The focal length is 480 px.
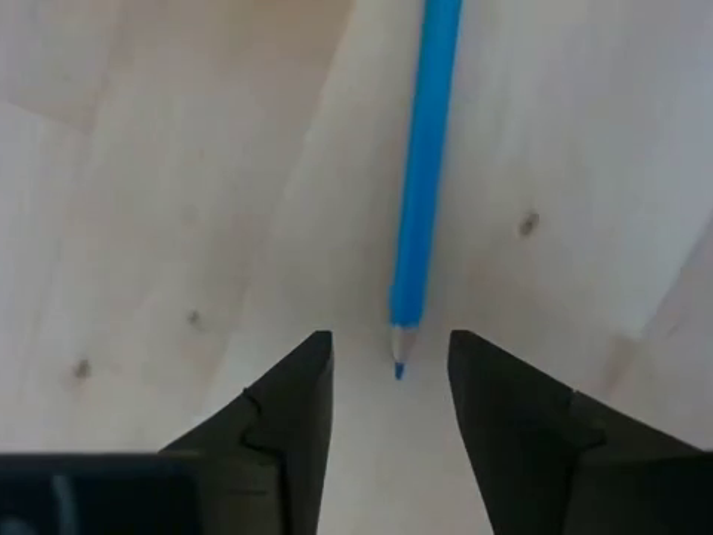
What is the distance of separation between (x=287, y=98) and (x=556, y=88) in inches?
2.31

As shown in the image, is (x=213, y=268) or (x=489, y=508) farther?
(x=213, y=268)

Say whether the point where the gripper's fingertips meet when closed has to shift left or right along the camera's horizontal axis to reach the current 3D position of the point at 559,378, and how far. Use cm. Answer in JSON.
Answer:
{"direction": "right", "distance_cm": 4.0}

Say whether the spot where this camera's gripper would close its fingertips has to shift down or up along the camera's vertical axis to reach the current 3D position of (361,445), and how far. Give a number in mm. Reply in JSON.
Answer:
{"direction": "down", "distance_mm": 25}

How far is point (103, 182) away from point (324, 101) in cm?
5.5

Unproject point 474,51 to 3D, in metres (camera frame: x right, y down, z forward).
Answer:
(0.025, -0.046, 0.104)

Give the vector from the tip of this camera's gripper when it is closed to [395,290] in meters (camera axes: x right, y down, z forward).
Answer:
(0.000, -0.015, 0.003)

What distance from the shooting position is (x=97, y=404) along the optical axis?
0.122 metres

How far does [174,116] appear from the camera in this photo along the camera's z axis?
0.108 m

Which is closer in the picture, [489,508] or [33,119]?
[489,508]

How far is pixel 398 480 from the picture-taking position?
124 mm

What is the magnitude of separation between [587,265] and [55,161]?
0.126 m

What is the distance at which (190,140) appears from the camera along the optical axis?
0.357ft

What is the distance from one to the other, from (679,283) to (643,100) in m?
0.043

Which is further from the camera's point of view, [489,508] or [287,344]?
[287,344]

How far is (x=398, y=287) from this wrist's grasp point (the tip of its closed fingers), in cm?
1.6

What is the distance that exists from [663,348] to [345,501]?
3.46 inches

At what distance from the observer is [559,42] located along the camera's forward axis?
0.337ft

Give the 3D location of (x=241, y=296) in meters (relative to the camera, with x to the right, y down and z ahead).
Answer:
(-0.028, 0.007, 0.115)

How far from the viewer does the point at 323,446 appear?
0.087m

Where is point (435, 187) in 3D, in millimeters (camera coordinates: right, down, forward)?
(18, -18, 108)

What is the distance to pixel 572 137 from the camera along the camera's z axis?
0.349ft

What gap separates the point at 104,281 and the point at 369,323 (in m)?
0.065

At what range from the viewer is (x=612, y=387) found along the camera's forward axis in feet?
0.384

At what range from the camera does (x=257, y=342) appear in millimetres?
117
